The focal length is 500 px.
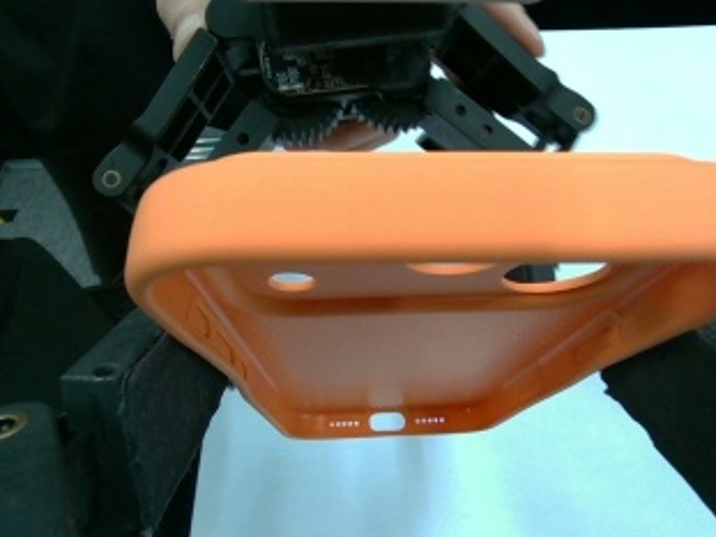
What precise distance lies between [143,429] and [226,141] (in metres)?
0.092

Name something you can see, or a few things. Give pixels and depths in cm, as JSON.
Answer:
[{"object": "orange phone case", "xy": [461, 296], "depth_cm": 7.5}]

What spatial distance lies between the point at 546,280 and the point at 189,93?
0.116m

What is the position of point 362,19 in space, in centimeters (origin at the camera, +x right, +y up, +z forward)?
(0.1, 6.1, 12.3)

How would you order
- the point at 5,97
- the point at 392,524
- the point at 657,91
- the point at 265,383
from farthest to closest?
1. the point at 657,91
2. the point at 5,97
3. the point at 392,524
4. the point at 265,383

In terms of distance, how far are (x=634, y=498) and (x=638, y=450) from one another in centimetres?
2.4

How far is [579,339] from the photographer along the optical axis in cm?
8.9

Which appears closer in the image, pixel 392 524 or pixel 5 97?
pixel 392 524

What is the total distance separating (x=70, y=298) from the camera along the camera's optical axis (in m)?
0.327

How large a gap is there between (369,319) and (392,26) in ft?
0.277

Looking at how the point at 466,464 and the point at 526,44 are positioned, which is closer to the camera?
the point at 526,44

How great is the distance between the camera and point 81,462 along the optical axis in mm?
65

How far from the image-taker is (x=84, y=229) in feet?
1.660

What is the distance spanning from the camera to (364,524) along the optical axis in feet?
0.717

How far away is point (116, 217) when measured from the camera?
0.489 metres

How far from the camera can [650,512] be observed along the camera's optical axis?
21.9 centimetres

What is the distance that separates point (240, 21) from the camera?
0.140m

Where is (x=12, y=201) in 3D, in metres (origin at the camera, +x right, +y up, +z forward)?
(-0.851, 0.165, 1.247)
